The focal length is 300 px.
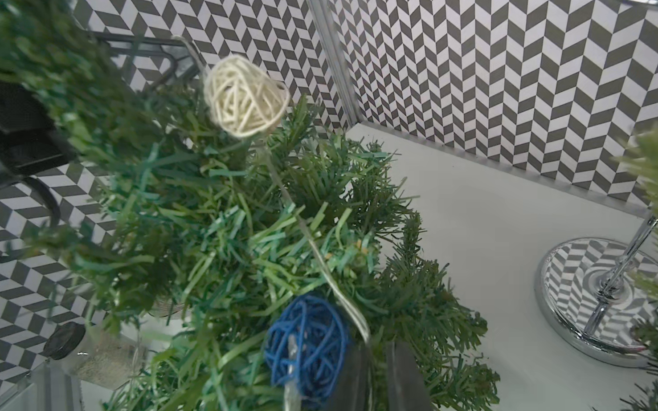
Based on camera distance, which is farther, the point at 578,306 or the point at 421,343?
the point at 578,306

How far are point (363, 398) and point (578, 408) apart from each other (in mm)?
366

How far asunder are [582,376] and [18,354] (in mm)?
840

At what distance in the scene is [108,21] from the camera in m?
0.468

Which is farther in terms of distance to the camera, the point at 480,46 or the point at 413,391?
the point at 480,46

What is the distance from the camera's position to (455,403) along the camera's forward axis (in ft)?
0.536

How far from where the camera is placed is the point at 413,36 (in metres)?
0.521

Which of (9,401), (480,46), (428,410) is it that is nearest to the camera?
(428,410)

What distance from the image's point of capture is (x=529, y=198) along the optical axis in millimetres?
479

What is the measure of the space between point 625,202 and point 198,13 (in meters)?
0.756

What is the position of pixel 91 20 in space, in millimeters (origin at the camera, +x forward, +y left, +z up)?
(457, 356, 261)

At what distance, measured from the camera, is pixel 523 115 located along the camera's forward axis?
0.454m

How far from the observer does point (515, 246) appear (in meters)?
0.431

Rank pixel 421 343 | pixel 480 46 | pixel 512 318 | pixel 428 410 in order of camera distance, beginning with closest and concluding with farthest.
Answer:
pixel 428 410, pixel 421 343, pixel 512 318, pixel 480 46

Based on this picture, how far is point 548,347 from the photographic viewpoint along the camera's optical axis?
0.340 meters

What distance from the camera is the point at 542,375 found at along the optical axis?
12.82 inches

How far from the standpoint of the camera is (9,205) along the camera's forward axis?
498mm

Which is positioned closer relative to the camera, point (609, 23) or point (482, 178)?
point (609, 23)

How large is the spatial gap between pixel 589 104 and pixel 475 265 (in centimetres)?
25.5

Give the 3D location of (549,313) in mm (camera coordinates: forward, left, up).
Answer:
(350, -264, -120)

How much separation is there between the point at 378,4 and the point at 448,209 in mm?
378

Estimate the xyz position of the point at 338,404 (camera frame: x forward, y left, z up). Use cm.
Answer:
(6.9, -0.3, -4.1)
